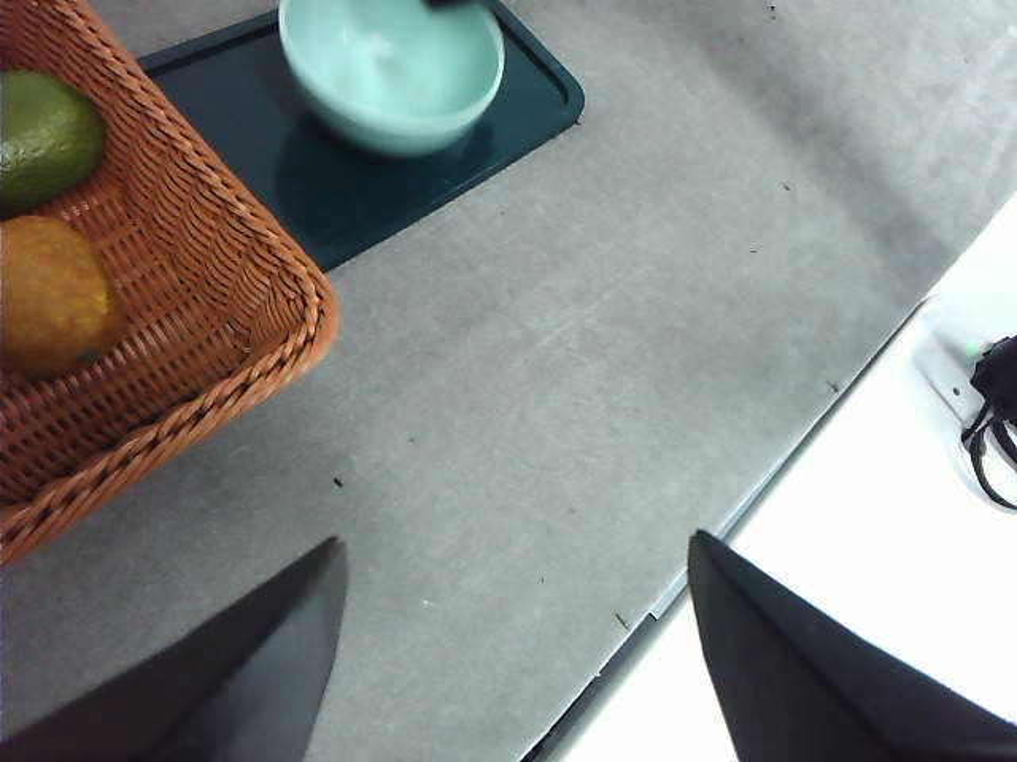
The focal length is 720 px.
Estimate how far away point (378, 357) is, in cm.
38.7
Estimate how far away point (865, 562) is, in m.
0.424
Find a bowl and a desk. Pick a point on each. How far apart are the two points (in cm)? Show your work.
Bowl: at (393, 65), depth ≈ 45.0 cm
Desk: at (525, 351), depth ≈ 41.5 cm
Gap in the image plane ≈ 19.7 cm
Depth gap = 45.0 - 41.5 = 3.5 cm
Straight-line distance = √(gap in the image plane² + depth gap²) = √(19.7² + 3.5²) = 20.0 cm
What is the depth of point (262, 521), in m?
0.337
